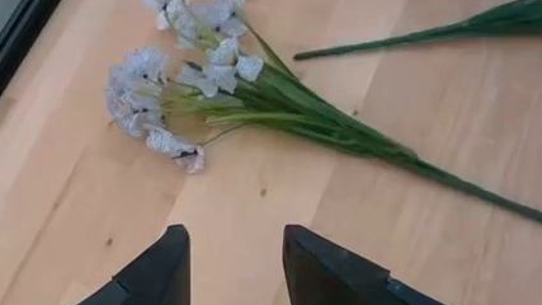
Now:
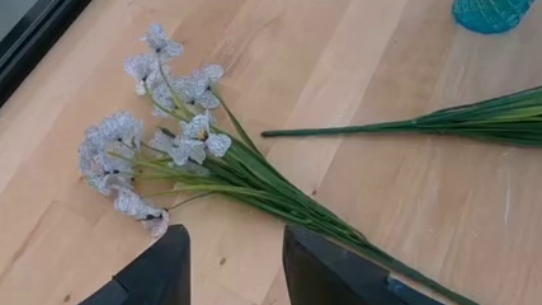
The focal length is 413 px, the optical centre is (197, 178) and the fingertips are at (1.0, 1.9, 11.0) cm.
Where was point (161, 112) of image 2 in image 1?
[186, 43]
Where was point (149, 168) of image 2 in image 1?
[178, 104]
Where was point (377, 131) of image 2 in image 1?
[422, 40]
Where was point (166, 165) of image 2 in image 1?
[196, 99]
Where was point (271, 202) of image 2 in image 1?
[310, 126]
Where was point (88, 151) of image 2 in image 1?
[114, 92]
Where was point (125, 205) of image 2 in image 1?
[157, 143]
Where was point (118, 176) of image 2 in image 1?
[148, 114]
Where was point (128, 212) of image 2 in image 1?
[162, 150]
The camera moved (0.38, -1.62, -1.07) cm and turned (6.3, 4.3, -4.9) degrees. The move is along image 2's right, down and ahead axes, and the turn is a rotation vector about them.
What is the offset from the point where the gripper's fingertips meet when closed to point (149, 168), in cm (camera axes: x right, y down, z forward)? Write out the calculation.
In image 1: (178, 104)
Lens distortion: small
Corrected for the turn = (178, 104) rotated by (-6.3, -4.3, 4.9) degrees = (152, 147)
Parallax in y = 147 - 168 = -21 px
Pixels from centre = 147 - 178 = -31 px
Depth = (focal length * move down - pixels from centre * move ahead) / parallax = (413 * (-1.62) - (-31) * (-1.07)) / (-21) = (-669.06 - 33.17) / (-21) = -702.23 / (-21) = 33.4 cm
Right of the camera = (x - centre x) * depth / focal length = (149 - 197) * 33.4 / 413 = -3.9 cm
Down from the camera = (y - centre y) * depth / focal length = (168 - 178) * 33.4 / 413 = -0.8 cm
Offset = (right, down, depth) - fingertips = (-3.9, -0.8, 33.4) - (1.0, 1.9, 11.0) = (-4.9, -2.7, 22.4) cm
Between the fingers? no
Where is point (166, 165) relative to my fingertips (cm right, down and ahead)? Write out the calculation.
In image 1: (196, 99)
Lens distortion: small
Corrected for the turn = (196, 99) rotated by (-6.3, -4.3, 4.9) degrees = (170, 144)
Parallax in y = 144 - 165 = -21 px
Pixels from centre = 144 - 178 = -34 px
Depth = (focal length * move down - pixels from centre * move ahead) / parallax = (413 * (-1.62) - (-34) * (-1.07)) / (-21) = (-669.06 - 36.38) / (-21) = -705.44 / (-21) = 33.6 cm
Right of the camera = (x - centre x) * depth / focal length = (166 - 197) * 33.6 / 413 = -2.5 cm
Down from the camera = (y - centre y) * depth / focal length = (165 - 178) * 33.6 / 413 = -1.1 cm
Offset = (right, down, depth) - fingertips = (-2.5, -1.1, 33.6) - (1.0, 1.9, 11.0) = (-3.5, -3.0, 22.6) cm
Between the fingers? no
